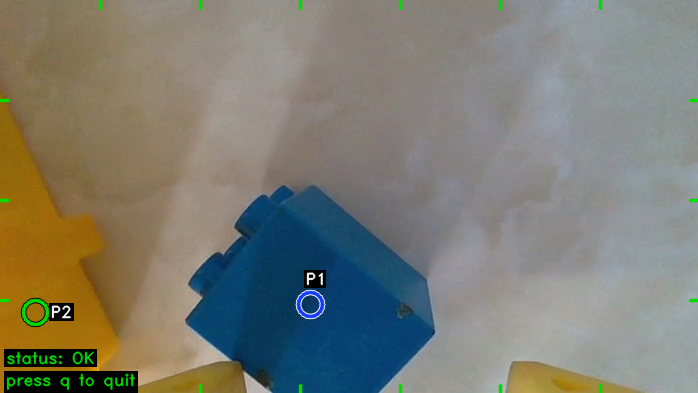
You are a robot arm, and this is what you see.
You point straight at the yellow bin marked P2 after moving 7.3 cm left and 1.0 cm up.
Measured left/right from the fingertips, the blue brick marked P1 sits 1.3 cm left.
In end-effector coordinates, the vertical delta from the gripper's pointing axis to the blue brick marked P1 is 1.7 cm up.
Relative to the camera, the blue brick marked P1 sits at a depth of 9.0 cm.
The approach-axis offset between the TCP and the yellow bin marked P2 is 1.0 cm.
